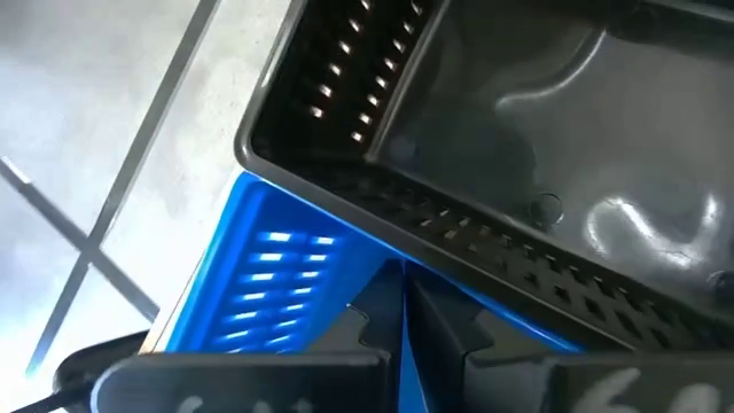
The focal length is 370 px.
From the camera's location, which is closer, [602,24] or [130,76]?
[602,24]

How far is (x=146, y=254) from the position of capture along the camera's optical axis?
1.213m

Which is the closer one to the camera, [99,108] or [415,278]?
[415,278]

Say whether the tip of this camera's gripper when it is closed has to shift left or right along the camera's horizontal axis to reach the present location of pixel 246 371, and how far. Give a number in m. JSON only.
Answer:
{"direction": "left", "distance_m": 0.022}

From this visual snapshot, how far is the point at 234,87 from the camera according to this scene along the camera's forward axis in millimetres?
1119

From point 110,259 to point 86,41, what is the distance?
2.675ft

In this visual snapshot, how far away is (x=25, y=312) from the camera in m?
1.412

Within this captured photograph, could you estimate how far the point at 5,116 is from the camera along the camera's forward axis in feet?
4.951

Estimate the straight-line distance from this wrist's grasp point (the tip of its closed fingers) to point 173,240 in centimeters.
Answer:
124.3

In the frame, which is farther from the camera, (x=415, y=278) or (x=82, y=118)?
(x=82, y=118)

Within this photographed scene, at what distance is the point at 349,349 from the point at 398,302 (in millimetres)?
21

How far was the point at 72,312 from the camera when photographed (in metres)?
1.326

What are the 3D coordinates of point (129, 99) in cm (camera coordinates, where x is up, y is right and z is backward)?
(38.3, -83.3, -127.0)

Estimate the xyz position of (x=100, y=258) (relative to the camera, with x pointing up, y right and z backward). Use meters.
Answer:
(-0.170, -0.945, -1.287)

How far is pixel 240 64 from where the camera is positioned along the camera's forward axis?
43.97 inches

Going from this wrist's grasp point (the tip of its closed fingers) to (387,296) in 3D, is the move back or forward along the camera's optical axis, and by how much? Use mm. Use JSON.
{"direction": "back", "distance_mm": 30}

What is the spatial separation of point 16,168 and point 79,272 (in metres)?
0.554

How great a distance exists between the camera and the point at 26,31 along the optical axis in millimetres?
1483

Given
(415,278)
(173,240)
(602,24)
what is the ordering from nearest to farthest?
(415,278) < (602,24) < (173,240)

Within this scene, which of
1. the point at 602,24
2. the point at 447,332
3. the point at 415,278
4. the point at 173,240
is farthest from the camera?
the point at 173,240

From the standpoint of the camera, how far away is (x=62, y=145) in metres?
1.380

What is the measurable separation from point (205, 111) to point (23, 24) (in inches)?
41.32

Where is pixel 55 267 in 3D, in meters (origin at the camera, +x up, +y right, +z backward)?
(-0.214, -1.167, -1.362)

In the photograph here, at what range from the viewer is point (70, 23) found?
1396 millimetres

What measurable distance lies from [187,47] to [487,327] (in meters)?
1.398

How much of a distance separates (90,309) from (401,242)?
160.2 cm

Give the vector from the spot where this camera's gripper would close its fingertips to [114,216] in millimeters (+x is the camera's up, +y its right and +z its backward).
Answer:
(-2, -893, -1159)
